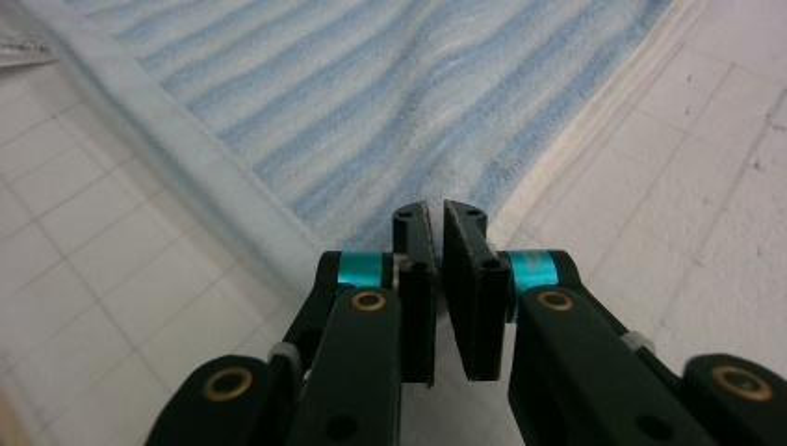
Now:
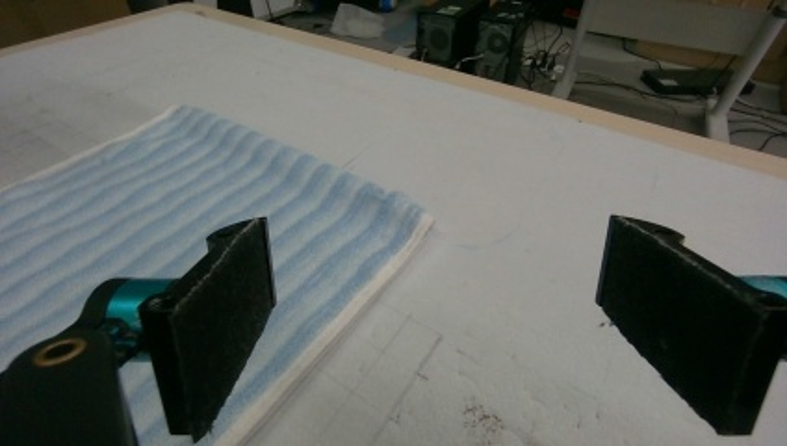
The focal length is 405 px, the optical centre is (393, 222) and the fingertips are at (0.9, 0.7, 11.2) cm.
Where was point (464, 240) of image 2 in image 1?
out of view
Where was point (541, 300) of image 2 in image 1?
out of view
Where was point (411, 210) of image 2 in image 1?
out of view
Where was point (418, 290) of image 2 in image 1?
[732, 38]
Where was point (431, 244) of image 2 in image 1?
out of view
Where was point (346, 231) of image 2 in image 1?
out of view
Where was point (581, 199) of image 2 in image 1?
out of view
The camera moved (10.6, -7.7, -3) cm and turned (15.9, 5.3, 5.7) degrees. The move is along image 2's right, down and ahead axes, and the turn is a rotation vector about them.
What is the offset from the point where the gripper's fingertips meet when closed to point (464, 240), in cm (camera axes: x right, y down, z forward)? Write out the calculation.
Match in image 1: out of view, so can't triangulate
Estimated depth ≈ 25.4 cm
Right of the camera = (x − centre x) × depth / focal length = (464 − 393) × 25.4 / 405 = 4.5 cm
Down from the camera = (y − centre y) × depth / focal length = (240 − 222) × 25.4 / 405 = 1.1 cm
Offset = (right, down, depth) − fingertips = (4.5, 1.1, 25.4) − (0.9, 0.7, 11.2) = (3.6, 0.4, 14.2) cm
Between the fingers? no
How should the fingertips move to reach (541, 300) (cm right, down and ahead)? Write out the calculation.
Match in image 1: out of view, so can't triangulate
Estimated depth ≈ 22.1 cm
Right of the camera = (x − centre x) × depth / focal length = (541 − 393) × 22.1 / 405 = 8.1 cm
Down from the camera = (y − centre y) × depth / focal length = (300 − 222) × 22.1 / 405 = 4.3 cm
Offset = (right, down, depth) − fingertips = (8.1, 4.3, 22.1) − (0.9, 0.7, 11.2) = (7.2, 3.6, 10.9) cm
Between the fingers? no
